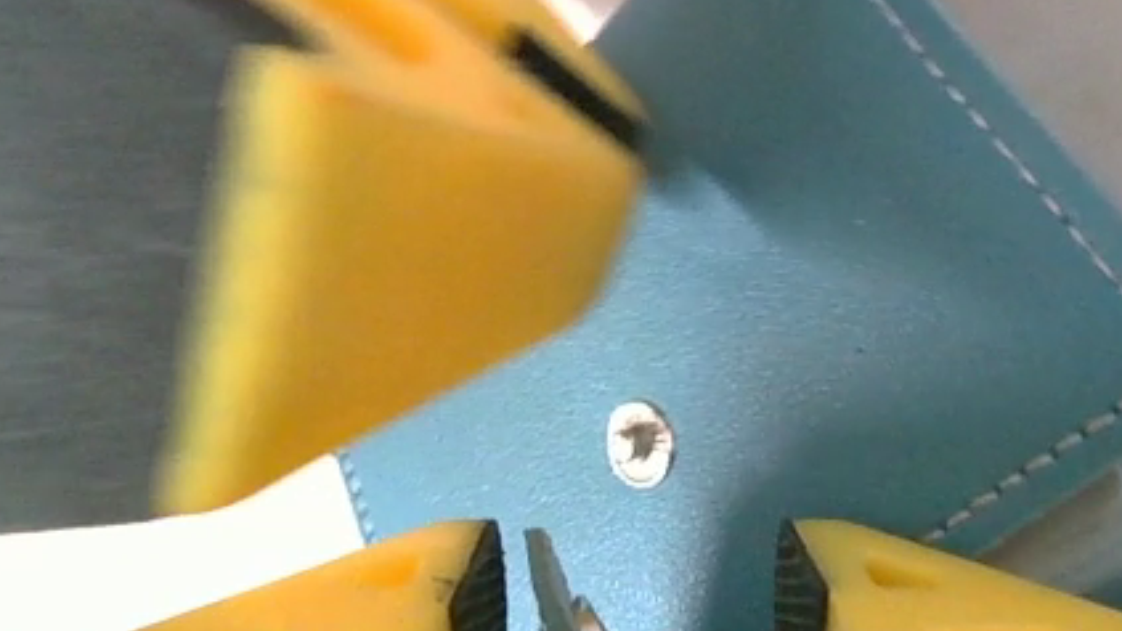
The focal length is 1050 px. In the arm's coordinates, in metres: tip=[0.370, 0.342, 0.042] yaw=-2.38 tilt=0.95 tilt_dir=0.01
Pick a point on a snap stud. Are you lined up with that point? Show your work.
Snap stud: at (637, 441)
Spot straight below the gripper: (716, 555)
Error right in the image ≈ -0.010 m
Error up in the image ≈ 0.010 m
Image right, in the arm's axes = (cos(yaw), sin(yaw)) = (cos(-2.38), sin(-2.38)) = (-0.724, -0.690)
Image up, in the arm's axes = (-sin(yaw), cos(yaw)) = (0.690, -0.724)
Move = error right × image right + error up × image up = -0.010 × (-0.724, -0.690) + 0.010 × (0.690, -0.724) = (0.014, 0.000) m
New position = tip + move = (0.370, 0.342) + (0.014, 0.000) = (0.384, 0.342) m
Distance to move = √(0.014² + 0.000²) = 0.014 m
Lined up (within 0.02 m)? 0.014 < 0.02, so yes
